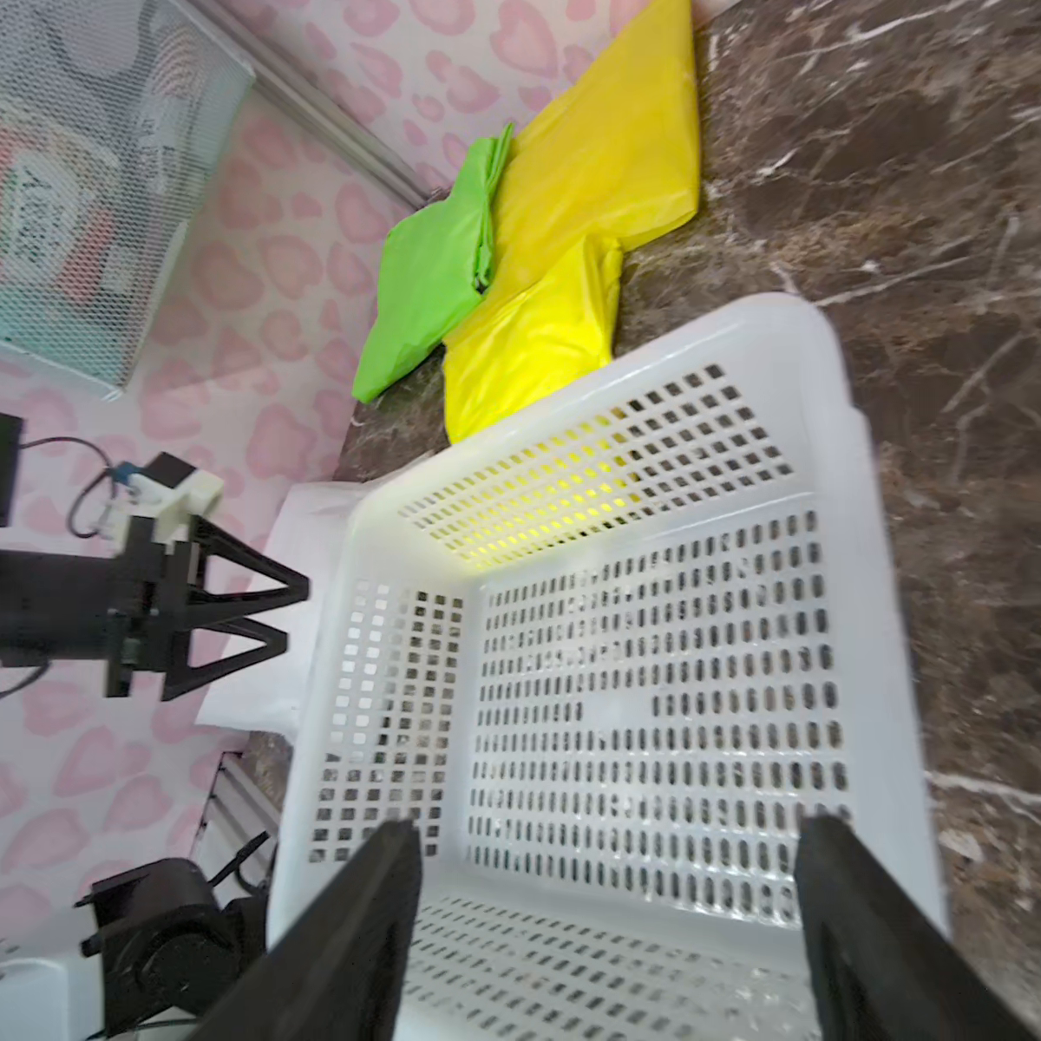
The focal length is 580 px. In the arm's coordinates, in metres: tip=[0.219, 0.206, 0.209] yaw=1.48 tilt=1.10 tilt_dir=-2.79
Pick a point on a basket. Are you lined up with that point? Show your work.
Basket: at (612, 839)
Going straight down, the gripper lands at: (931, 851)
Error right in the picture ≈ -0.160 m
Error up in the picture ≈ 0.004 m
Picture right, in the arm's axes = (cos(yaw), sin(yaw)) = (cos(1.48), sin(1.48)) = (0.091, 0.996)
Picture up, in the arm's axes = (-sin(yaw), cos(yaw)) = (-0.996, 0.091)
Move = error right × picture right + error up × picture up = -0.160 × (0.091, 0.996) + 0.004 × (-0.996, 0.091) = (-0.019, -0.159) m
New position = tip + move = (0.219, 0.206) + (-0.019, -0.159) = (0.200, 0.047) m
Distance to move = √((-0.019)² + (-0.159)²) = 0.160 m
Lined up (within 0.02 m)? 0.160 ≥ 0.02, so no
